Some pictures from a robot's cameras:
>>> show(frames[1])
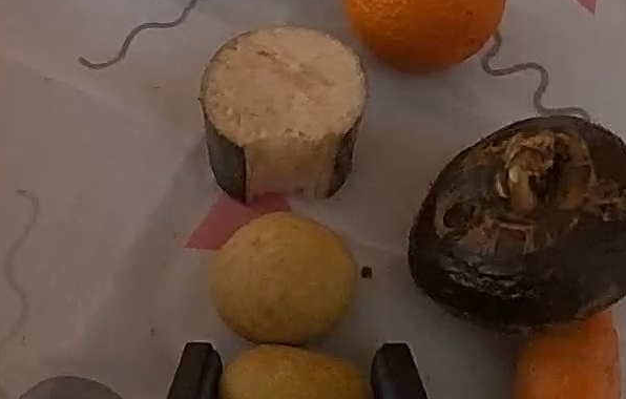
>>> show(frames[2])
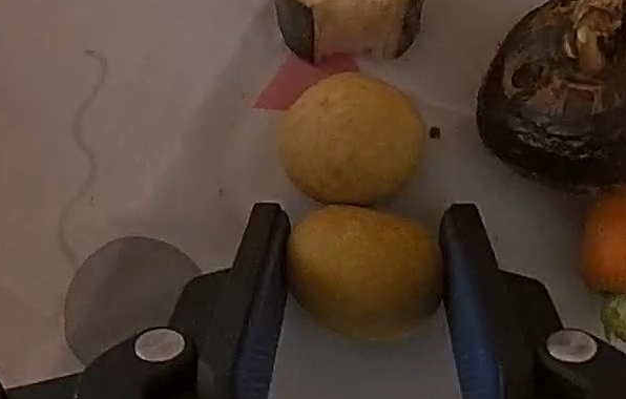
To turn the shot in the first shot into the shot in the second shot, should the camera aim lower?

yes

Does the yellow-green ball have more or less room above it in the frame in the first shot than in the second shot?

more

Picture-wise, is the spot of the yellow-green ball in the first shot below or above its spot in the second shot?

below

